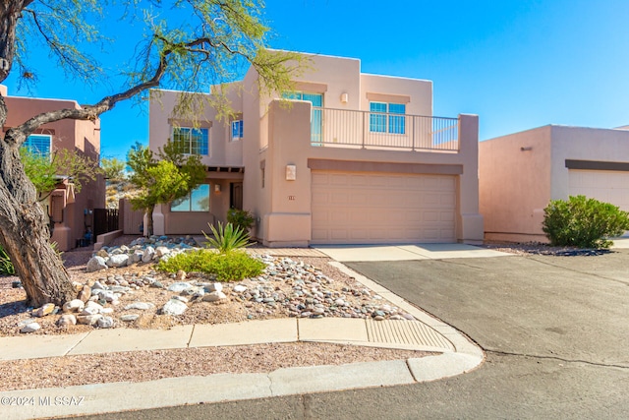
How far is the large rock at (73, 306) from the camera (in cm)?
603.5
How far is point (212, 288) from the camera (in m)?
6.77
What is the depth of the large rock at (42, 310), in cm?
592.6
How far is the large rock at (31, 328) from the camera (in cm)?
541.0
